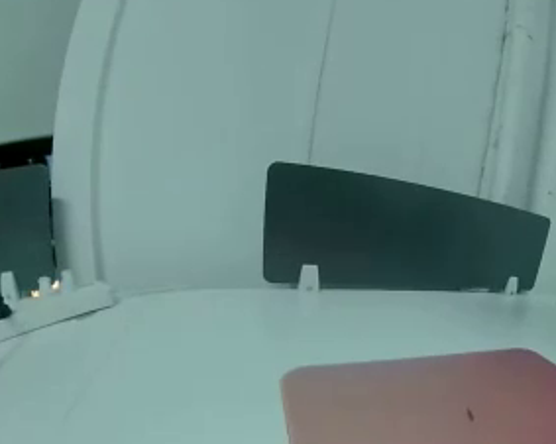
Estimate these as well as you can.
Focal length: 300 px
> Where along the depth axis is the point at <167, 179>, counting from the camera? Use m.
0.722 m
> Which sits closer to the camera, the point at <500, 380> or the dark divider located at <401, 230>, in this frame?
the point at <500, 380>
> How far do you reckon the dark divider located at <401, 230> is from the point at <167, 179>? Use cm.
53.7 cm
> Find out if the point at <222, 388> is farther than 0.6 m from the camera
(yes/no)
no
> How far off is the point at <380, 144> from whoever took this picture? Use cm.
76.0 cm
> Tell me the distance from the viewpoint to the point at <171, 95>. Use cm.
70.9 cm
